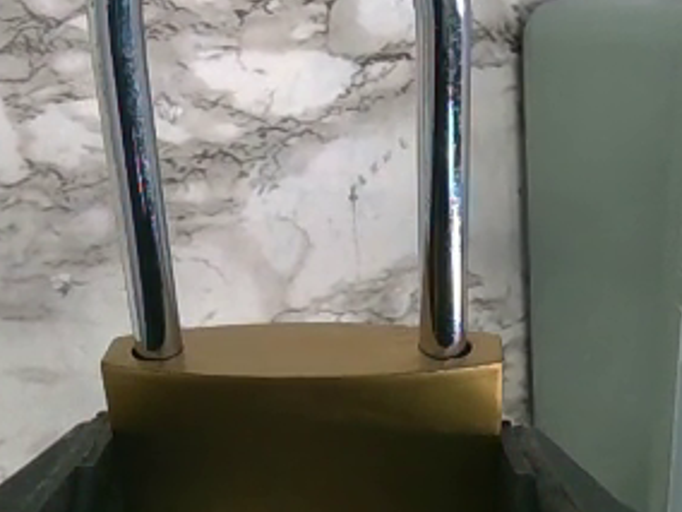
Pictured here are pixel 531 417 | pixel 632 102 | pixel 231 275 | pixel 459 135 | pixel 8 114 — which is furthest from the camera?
pixel 531 417

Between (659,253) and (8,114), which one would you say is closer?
(8,114)

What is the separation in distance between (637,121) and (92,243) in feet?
0.744

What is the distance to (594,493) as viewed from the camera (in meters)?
0.108

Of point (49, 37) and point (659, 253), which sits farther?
point (659, 253)

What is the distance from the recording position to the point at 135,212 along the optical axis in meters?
0.123

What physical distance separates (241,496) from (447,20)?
73 millimetres

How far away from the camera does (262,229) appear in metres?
0.369

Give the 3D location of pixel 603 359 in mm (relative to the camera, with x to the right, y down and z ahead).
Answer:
(131, 52, 464)

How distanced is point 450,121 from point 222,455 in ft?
0.189

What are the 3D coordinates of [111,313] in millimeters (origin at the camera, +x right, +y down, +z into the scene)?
(-80, 21, 331)

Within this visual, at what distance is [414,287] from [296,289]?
0.074 metres

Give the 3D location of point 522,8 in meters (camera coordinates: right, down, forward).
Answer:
(0.084, -0.114, 0.442)

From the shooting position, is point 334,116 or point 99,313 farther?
point 334,116

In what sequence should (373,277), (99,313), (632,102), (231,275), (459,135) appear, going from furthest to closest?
(373,277)
(632,102)
(231,275)
(99,313)
(459,135)

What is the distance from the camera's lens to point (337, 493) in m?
0.136

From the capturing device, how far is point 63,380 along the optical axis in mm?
325

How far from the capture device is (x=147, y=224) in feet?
0.408

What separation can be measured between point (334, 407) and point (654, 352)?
0.330 meters

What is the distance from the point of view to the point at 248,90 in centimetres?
34.7

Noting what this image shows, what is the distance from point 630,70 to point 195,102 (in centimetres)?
18.1

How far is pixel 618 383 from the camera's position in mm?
461

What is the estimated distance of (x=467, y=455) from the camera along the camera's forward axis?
5.31 inches
